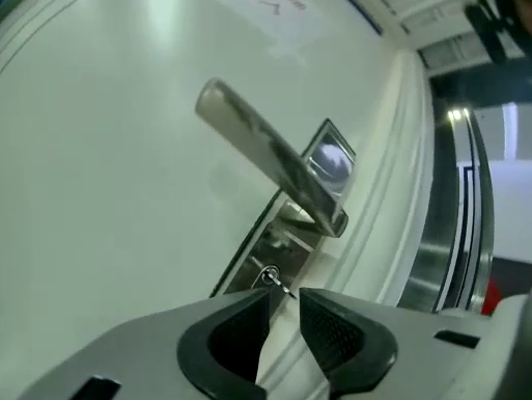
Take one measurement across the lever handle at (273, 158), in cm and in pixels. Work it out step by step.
Actual size ≈ 2.0 cm
Opposite edges: (262, 170), (288, 144)
Size in the image = √((288 - 262)² + (170 - 144)²) = 37 px
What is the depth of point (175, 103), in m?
0.098
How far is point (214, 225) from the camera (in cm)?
12.4
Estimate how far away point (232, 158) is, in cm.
12.7
